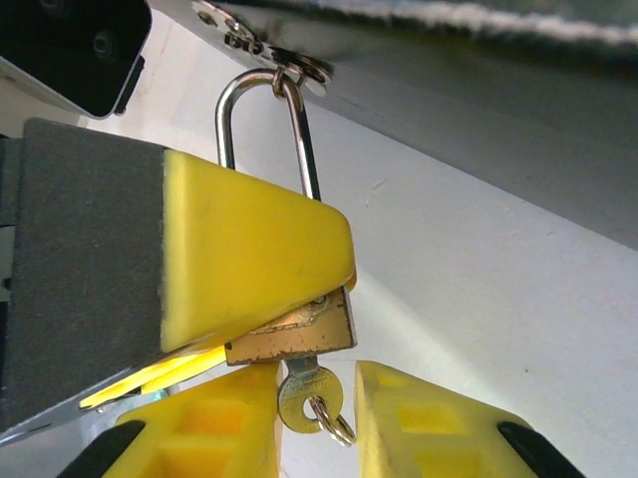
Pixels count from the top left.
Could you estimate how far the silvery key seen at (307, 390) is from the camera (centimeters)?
I'd estimate 8.5 centimeters.
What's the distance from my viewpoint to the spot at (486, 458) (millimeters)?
57 millimeters from the camera.
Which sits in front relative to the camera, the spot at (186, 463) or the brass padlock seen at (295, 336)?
The spot at (186, 463) is the nearer one.
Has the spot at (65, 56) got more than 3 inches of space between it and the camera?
yep
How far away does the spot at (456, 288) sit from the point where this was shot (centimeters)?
Close to 12.9 centimeters.
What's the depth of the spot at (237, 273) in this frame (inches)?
That's 2.6 inches.
